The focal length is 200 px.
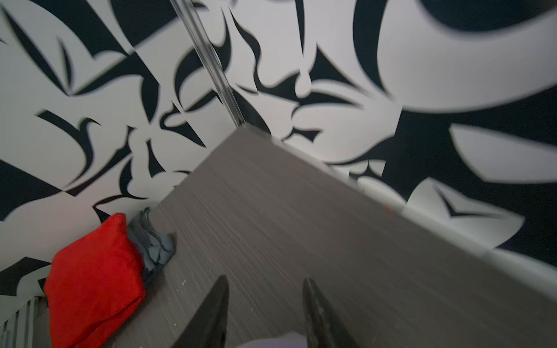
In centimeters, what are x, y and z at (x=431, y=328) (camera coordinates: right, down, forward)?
(22.5, 19.6, 26.6)

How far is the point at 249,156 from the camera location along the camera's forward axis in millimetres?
551

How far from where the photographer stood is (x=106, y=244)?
1.460 feet

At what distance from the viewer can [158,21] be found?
44.2 centimetres

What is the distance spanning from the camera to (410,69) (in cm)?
22.3

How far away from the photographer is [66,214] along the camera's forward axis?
0.484m

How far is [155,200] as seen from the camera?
2.053 ft

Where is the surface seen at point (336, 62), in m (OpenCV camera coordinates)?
(0.100, -0.153, 0.283)

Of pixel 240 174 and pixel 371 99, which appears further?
pixel 240 174

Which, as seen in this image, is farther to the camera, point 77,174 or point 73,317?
point 77,174

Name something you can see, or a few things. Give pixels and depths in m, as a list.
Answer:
- grey-blue shirt [152,241]: 0.474 m

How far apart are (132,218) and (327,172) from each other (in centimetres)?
58.7

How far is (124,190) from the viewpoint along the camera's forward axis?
1.802 ft

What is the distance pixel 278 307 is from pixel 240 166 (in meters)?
0.328

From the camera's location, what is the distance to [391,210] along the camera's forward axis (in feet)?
1.201

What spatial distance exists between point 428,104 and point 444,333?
28.2 cm

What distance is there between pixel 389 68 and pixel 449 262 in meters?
0.286

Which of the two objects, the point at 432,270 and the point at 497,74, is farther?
the point at 432,270
